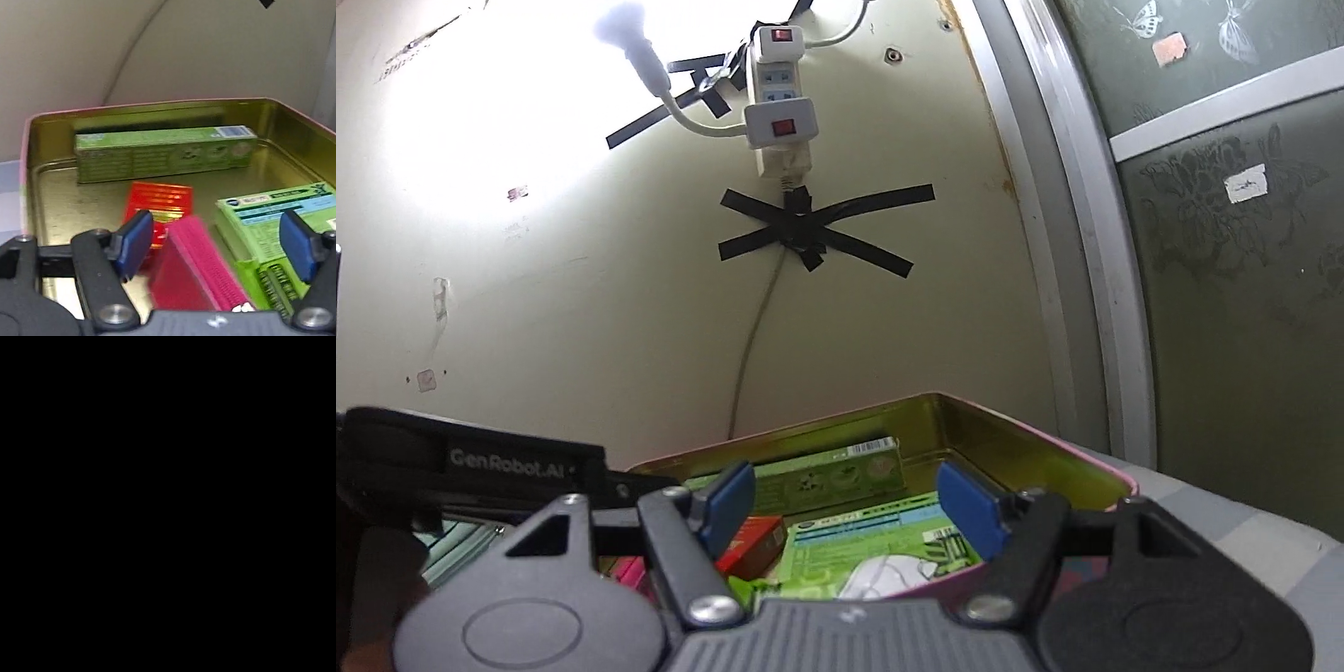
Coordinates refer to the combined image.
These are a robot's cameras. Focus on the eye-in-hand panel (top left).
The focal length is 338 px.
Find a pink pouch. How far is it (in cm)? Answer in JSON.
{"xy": [192, 268], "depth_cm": 16.1}
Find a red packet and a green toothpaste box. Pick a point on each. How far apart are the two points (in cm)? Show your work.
Red packet: at (160, 203), depth ≈ 27.1 cm
Green toothpaste box: at (162, 156), depth ≈ 33.7 cm
Offset in the image plane ≈ 3.7 cm
Depth offset = 33.7 − 27.1 = 6.6 cm
Total distance = √(offset in the image plane² + depth offset²) = √(3.7² + 6.6²) = 7.6 cm
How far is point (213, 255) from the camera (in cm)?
16.8
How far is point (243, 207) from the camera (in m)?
0.273
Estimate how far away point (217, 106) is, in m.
0.391
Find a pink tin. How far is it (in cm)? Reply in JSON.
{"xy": [151, 113], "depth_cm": 35.5}
